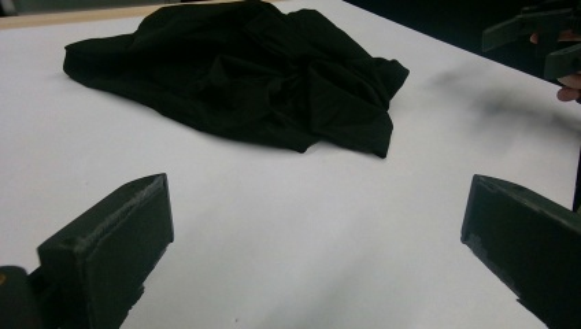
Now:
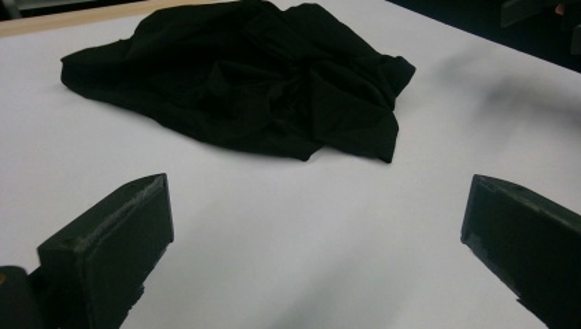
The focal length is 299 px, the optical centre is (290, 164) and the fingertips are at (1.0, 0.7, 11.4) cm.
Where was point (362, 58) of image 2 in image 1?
[358, 60]
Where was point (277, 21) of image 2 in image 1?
[277, 20]
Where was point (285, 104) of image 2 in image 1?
[284, 99]
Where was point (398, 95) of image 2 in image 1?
[392, 96]
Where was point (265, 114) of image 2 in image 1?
[264, 105]
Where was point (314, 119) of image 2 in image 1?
[312, 113]
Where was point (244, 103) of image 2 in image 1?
[244, 94]
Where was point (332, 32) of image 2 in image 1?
[329, 34]
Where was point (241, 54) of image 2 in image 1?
[242, 51]
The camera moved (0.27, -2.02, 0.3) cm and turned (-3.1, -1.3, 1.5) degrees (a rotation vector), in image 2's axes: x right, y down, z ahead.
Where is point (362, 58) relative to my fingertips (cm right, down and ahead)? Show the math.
Same point in image 1: (358, 60)
Lens distortion: small
Without the rotation = (358, 60) rotated by (3.1, 1.3, -1.5) degrees = (364, 39)
Disparity in y = 39 − 58 = -19 px
Pixels from centre = 39 − 164 = -125 px
Depth = (focal length × move down − pixels from centre × move ahead) ÷ disparity = (299 × (-2.02) − (-125) × 0.3) ÷ (-19) = (-603.98 − (-37.5)) ÷ (-19) = -566.48 ÷ (-19) = 29.8 cm
Right of the camera = (x − centre x) × depth ÷ focal length = (362 − 290) × 29.8 ÷ 299 = 7.2 cm
Down from the camera = (y − centre y) × depth ÷ focal length = (58 − 164) × 29.8 ÷ 299 = -10.6 cm
From the fingertips = (right, down, depth) − fingertips = (7.2, -10.6, 29.8) − (1.0, 0.7, 11.4) = (6.2, -11.3, 18.4) cm
Would the fingertips close on that exact spot? no
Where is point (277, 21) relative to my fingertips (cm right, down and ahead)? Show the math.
Same point in image 1: (277, 20)
Lens distortion: small
Without the rotation = (277, 20) rotated by (3.1, 1.3, -1.5) degrees = (279, 0)
Disparity in y = 0 − 21 = -21 px
Pixels from centre = 0 − 164 = -164 px
Depth = (focal length × move down − pixels from centre × move ahead) ÷ disparity = (299 × (-2.02) − (-164) × 0.3) ÷ (-21) = (-603.98 − (-49.2)) ÷ (-21) = -554.78 ÷ (-21) = 26.4 cm
Right of the camera ≈ -1.2 cm
Down from the camera ≈ -12.8 cm
From the fingertips = (right, down, depth) − fingertips = (-1.2, -12.8, 26.4) − (1.0, 0.7, 11.4) = (-2.2, -13.5, 15.0) cm
Would the fingertips close on that exact spot? no
